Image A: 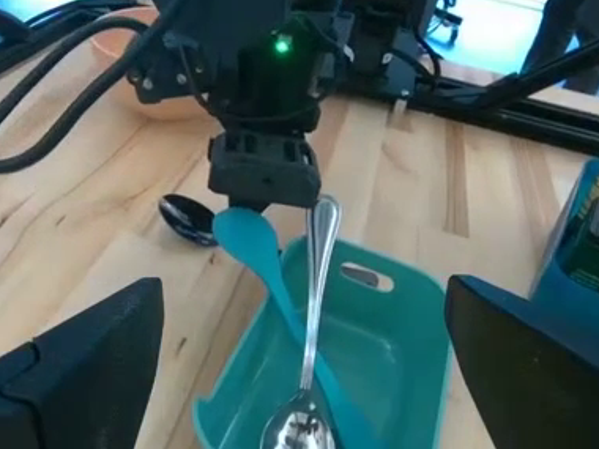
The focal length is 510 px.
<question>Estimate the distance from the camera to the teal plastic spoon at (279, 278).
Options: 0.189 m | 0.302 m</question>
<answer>0.302 m</answer>
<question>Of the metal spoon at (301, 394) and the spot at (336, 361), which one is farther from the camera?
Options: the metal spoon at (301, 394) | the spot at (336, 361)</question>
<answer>the spot at (336, 361)</answer>
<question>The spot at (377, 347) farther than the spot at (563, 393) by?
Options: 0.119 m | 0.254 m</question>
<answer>0.254 m</answer>
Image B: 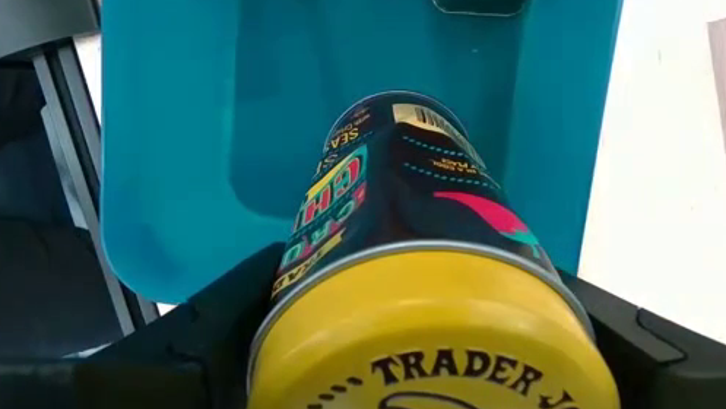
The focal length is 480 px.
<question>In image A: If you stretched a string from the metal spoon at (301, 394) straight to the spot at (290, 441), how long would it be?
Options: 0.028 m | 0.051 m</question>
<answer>0.028 m</answer>
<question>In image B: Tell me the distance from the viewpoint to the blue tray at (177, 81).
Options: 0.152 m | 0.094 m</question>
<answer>0.152 m</answer>
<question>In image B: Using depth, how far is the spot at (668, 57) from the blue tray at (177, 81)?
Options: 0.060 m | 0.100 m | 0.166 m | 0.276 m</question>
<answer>0.166 m</answer>
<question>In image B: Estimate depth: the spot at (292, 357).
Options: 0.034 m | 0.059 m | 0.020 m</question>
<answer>0.059 m</answer>
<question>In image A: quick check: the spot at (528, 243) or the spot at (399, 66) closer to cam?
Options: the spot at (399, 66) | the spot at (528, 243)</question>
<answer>the spot at (528, 243)</answer>
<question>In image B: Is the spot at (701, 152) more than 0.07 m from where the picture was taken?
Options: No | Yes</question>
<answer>Yes</answer>
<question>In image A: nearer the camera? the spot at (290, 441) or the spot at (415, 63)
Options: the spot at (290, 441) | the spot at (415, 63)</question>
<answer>the spot at (290, 441)</answer>
